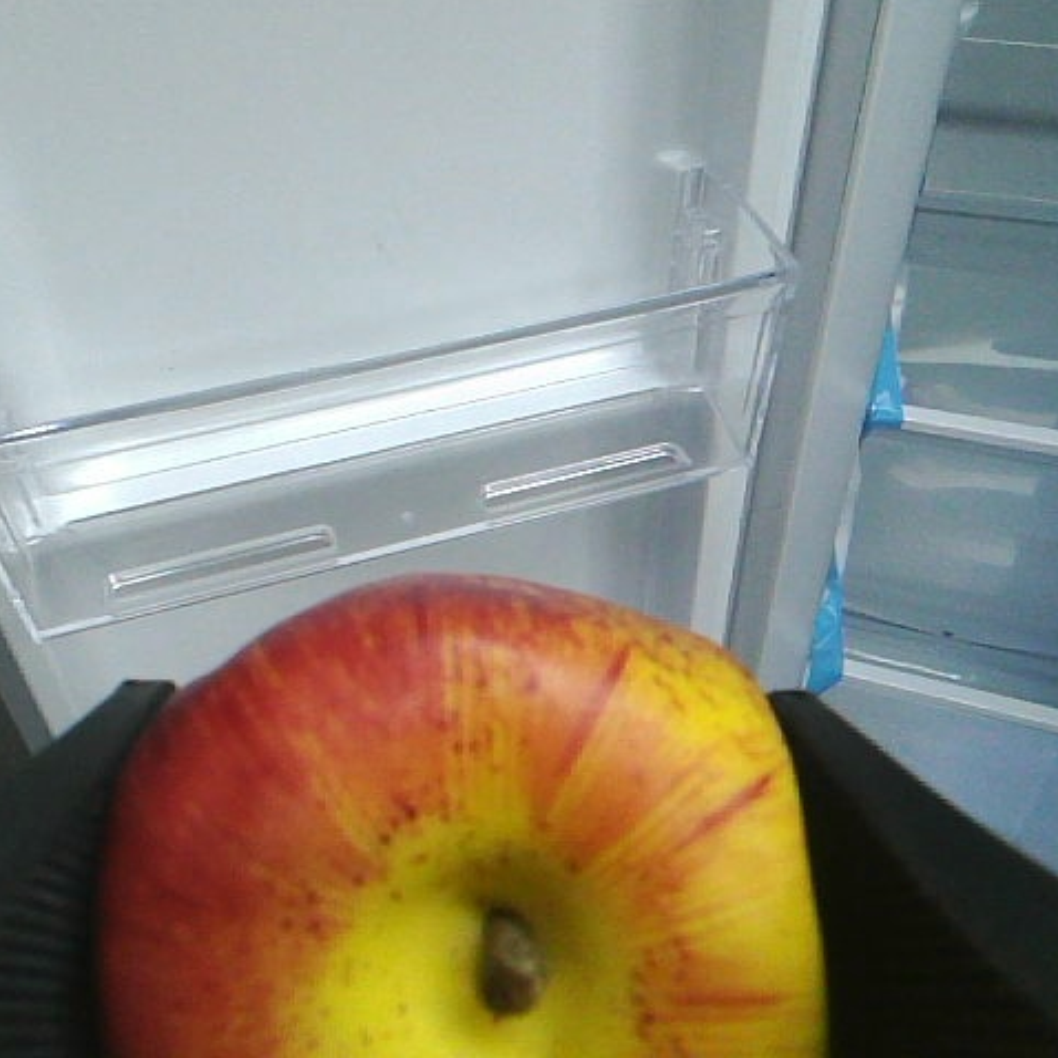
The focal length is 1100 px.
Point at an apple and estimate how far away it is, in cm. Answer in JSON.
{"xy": [468, 815], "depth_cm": 8.9}
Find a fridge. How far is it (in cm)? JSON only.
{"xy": [257, 306], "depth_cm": 37.8}
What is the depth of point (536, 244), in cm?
39.2
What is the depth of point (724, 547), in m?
0.49
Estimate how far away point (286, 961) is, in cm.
8.1
